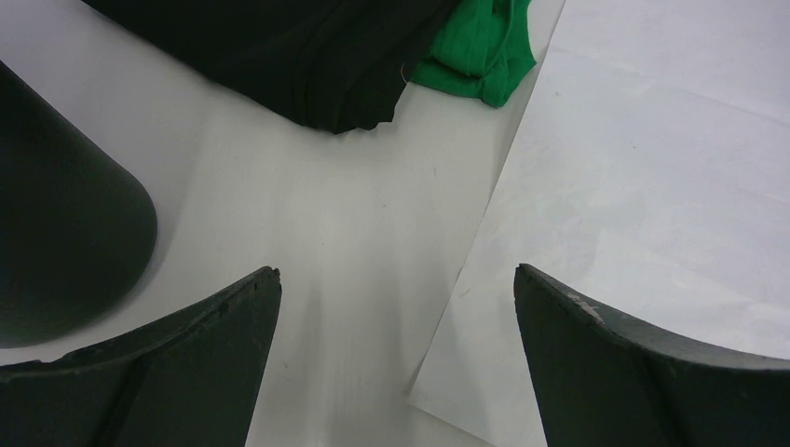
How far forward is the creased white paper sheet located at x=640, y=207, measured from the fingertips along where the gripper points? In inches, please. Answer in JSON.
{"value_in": 2.7}
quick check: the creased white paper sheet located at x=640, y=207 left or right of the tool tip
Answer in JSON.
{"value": "right"}
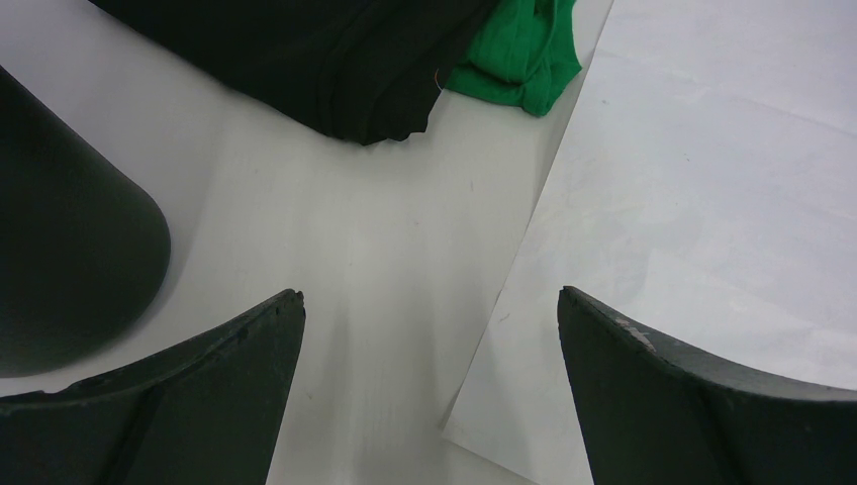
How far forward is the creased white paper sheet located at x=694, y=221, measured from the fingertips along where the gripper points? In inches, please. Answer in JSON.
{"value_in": 2.8}
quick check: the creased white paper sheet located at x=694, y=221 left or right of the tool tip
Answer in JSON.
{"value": "right"}
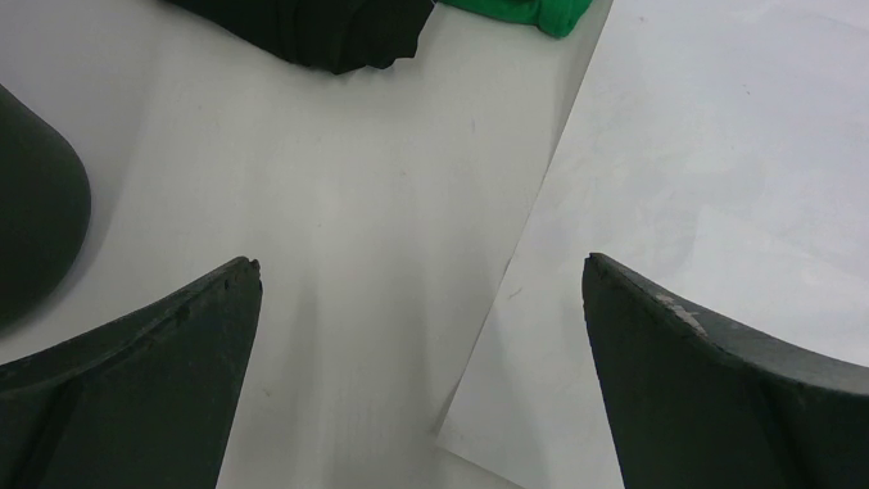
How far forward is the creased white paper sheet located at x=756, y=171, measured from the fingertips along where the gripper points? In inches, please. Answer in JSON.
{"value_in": 2.8}
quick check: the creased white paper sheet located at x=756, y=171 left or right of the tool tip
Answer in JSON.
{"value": "right"}
